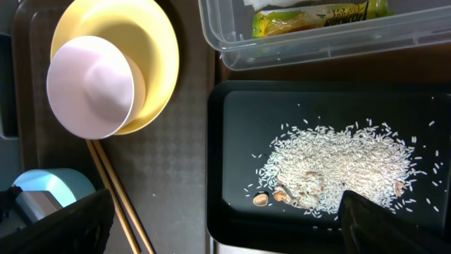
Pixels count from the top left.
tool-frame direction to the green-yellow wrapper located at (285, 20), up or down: up
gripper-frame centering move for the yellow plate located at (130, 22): left: 122 millimeters, then up: 71 millimeters
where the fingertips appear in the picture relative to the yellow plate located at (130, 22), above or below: below
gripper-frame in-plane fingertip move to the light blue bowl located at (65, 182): left: 203 millimeters, then down: 115 millimeters
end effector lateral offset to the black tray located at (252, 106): right: 34 millimeters
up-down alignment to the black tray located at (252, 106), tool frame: down: 22 millimeters
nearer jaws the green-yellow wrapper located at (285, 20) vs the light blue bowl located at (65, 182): the green-yellow wrapper
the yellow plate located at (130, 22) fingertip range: 288 millimeters
